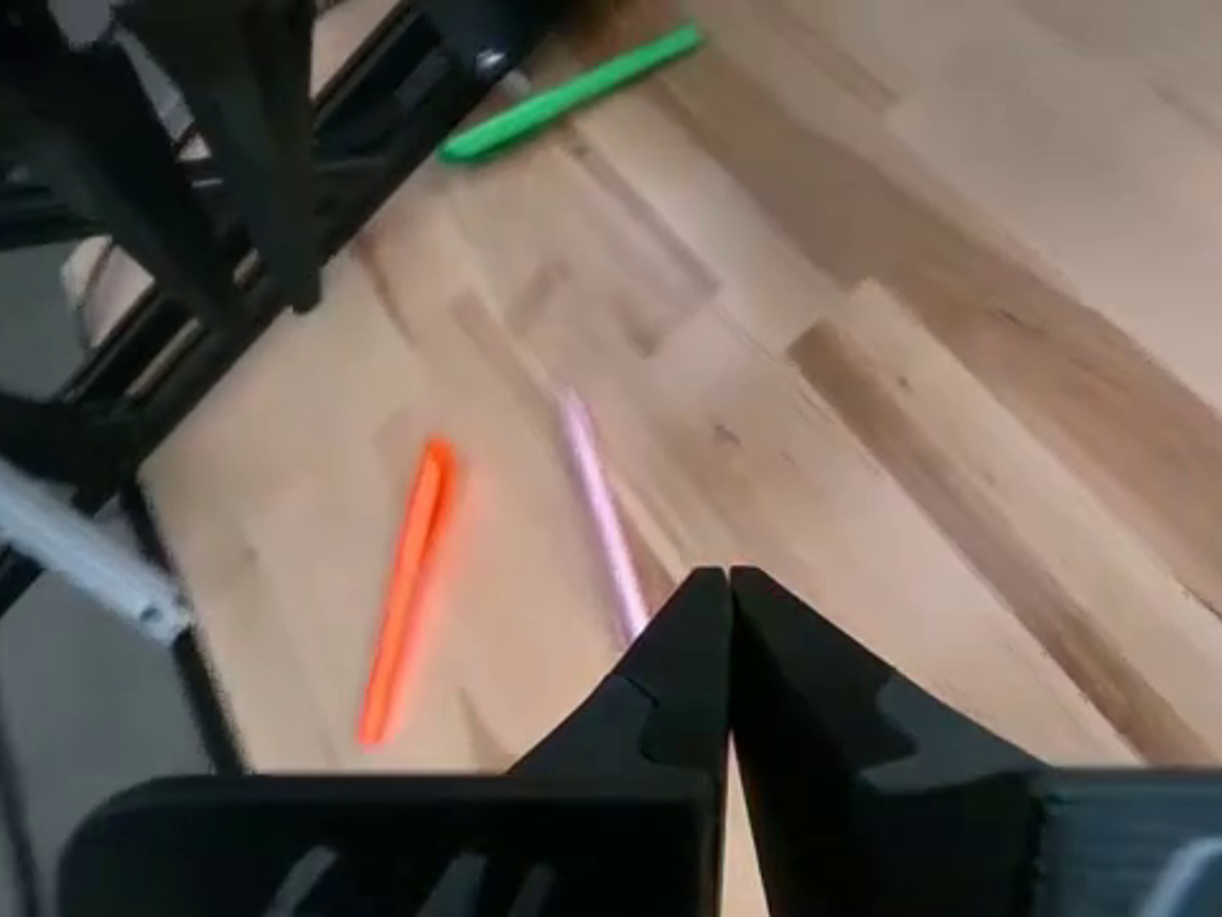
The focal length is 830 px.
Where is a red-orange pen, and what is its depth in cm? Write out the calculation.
Location: (439, 467)
Endpoints: (367, 742), (444, 441)
Size in the image = √((444 − 367)² + (742 − 441)²) = 311 px
Real size ≈ 13.8 cm
Distance from the camera = focal length × real size ÷ size in the image = 830 × 13.8 ÷ 311 = 36.8 cm
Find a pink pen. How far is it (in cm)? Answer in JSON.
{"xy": [574, 411], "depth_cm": 35.8}
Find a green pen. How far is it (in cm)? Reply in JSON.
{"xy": [472, 143], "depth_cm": 40.0}
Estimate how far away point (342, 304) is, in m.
0.435
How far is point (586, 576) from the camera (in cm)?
34.0
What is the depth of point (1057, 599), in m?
0.266
